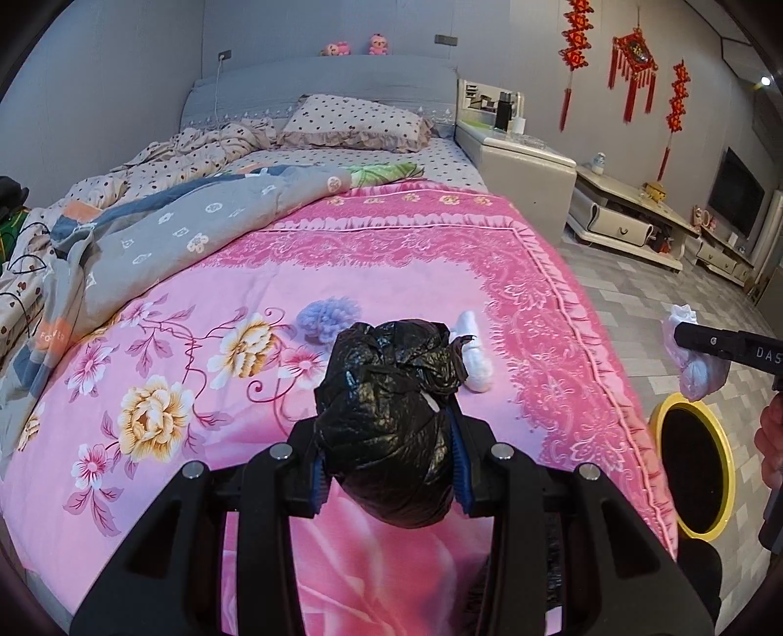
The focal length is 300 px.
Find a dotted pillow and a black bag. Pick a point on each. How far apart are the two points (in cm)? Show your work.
Dotted pillow: pixel (327, 120), depth ~ 130.9 cm
Black bag: pixel (384, 442), depth ~ 7.9 cm
Gap in the image plane ~ 112.4 cm
Depth gap = 130.9 - 7.9 = 123.0 cm
Total distance = sqrt(gap in the image plane**2 + depth gap**2) = sqrt(112.4**2 + 123.0**2) = 166.6 cm
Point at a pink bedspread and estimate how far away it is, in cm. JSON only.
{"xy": [205, 370], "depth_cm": 29.1}
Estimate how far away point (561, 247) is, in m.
1.66
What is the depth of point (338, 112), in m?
1.33
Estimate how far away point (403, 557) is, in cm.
16.5
